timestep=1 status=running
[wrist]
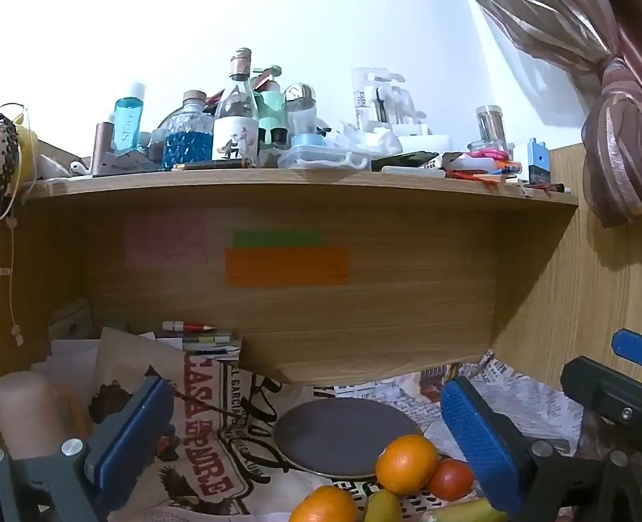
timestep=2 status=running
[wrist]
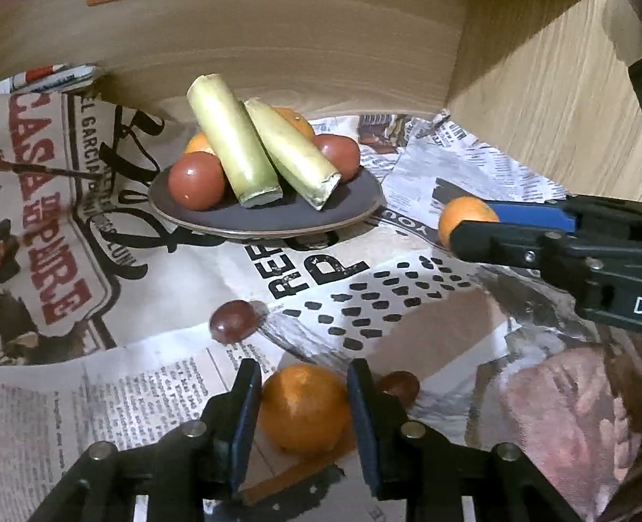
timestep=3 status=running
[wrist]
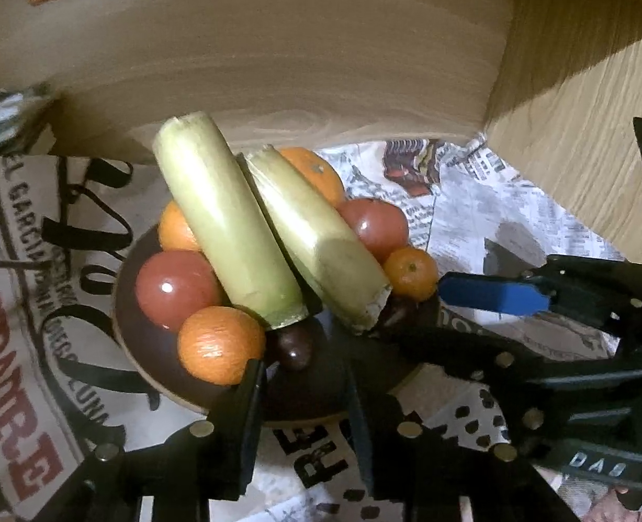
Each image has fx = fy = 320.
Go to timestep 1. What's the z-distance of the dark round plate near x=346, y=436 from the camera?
Around 394 mm.

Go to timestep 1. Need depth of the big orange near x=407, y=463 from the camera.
Around 253 mm.

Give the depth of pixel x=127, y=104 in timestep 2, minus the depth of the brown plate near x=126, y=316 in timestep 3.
143 mm.

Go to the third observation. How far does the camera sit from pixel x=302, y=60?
Around 255 mm.

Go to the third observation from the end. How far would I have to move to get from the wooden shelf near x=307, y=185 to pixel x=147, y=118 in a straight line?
Around 377 mm.

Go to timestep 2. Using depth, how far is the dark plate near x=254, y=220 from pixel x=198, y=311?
Around 86 mm.

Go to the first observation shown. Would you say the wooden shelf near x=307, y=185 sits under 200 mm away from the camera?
No.

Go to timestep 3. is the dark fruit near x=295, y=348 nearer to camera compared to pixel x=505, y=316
Yes.

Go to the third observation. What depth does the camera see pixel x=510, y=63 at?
Around 317 mm.

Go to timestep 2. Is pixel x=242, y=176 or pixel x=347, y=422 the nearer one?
Pixel x=347, y=422.

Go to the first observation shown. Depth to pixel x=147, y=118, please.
Around 470 mm.

